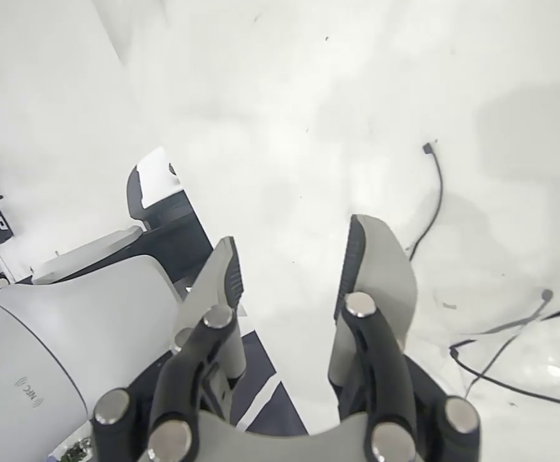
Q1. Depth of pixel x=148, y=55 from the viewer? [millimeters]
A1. 243

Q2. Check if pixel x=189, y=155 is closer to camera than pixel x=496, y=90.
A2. no

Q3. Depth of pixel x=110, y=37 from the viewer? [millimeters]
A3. 262

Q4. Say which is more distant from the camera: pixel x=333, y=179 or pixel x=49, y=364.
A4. pixel x=49, y=364

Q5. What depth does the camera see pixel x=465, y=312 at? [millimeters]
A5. 174

